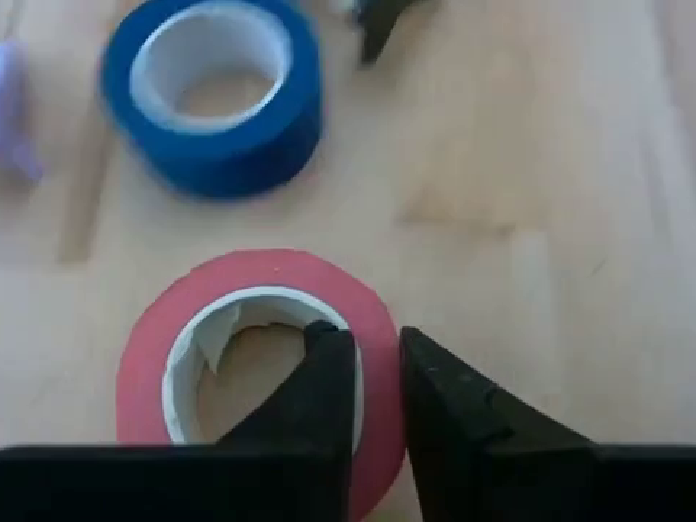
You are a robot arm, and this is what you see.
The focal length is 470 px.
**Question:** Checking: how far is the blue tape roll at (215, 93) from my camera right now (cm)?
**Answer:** 15.9 cm

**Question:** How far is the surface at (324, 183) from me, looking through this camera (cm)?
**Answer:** 15.3 cm

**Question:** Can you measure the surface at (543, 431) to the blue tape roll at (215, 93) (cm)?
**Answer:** 14.5 cm

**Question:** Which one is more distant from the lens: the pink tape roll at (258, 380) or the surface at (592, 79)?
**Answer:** the surface at (592, 79)

